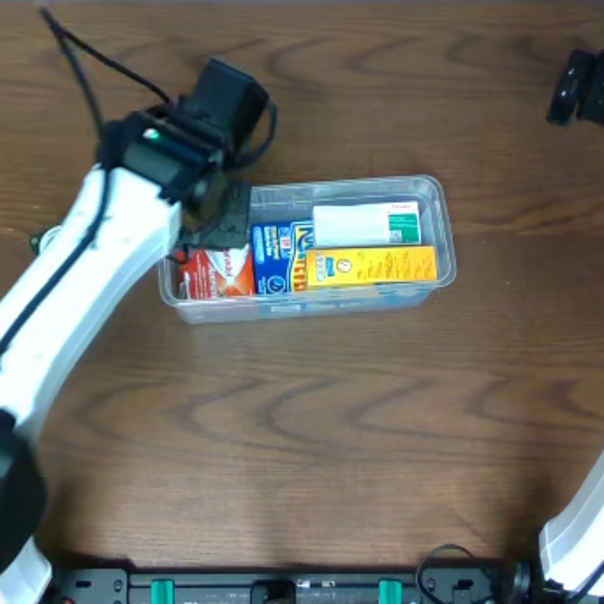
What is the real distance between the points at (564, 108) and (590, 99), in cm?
3.0
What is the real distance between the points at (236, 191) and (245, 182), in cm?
1.1
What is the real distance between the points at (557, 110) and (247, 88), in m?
0.319
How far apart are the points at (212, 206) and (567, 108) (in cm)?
37.7
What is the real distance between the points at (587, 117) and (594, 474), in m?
0.310
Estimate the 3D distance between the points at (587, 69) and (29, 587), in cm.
66.8
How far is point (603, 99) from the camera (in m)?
0.712
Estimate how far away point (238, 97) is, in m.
0.594
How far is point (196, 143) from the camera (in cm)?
54.6
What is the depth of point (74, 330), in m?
0.474
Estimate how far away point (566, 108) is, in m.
0.740
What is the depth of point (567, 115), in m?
0.739
